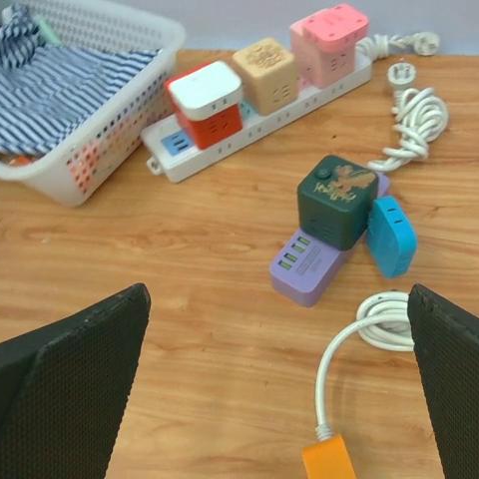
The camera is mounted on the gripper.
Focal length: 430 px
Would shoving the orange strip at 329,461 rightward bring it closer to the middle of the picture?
no
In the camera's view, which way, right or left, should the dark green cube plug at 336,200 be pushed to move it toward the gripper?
left
